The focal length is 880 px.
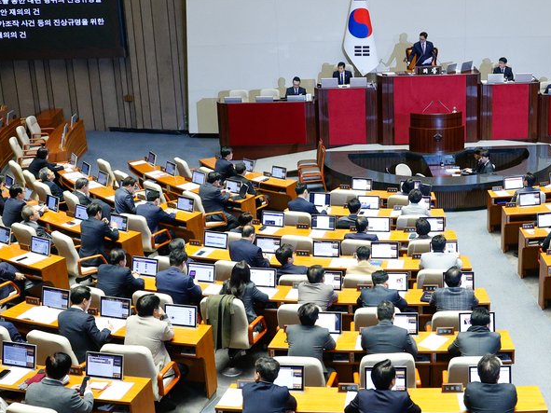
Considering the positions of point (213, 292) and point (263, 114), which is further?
point (263, 114)

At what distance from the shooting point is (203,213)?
41.7 ft

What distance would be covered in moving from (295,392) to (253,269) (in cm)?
285

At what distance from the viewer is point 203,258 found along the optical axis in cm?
1049

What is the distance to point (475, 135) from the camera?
1737 cm

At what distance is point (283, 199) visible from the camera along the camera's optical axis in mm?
14299

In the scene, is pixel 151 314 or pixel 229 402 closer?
pixel 229 402

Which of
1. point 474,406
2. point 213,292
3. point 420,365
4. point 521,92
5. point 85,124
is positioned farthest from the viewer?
point 85,124

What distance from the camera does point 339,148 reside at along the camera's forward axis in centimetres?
1747

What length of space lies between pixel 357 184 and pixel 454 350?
7131mm

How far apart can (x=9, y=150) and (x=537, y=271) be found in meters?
10.9

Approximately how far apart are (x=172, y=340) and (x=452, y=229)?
20.8ft

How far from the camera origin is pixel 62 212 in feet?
42.7

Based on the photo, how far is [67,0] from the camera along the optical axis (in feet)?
62.8

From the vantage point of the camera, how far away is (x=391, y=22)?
1909cm

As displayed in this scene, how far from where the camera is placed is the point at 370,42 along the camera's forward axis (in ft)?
62.8

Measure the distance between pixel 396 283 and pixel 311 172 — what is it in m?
6.85

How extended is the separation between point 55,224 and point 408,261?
4804 mm

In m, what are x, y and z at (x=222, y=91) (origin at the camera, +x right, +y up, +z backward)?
(-1.12, 2.50, -19.58)

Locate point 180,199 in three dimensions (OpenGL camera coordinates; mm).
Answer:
(-1321, 102, -12843)

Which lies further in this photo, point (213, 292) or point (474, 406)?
point (213, 292)

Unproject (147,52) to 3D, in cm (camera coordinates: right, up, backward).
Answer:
(-276, 339, -2009)

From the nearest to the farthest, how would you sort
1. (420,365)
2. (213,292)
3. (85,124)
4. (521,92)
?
(420,365)
(213,292)
(521,92)
(85,124)
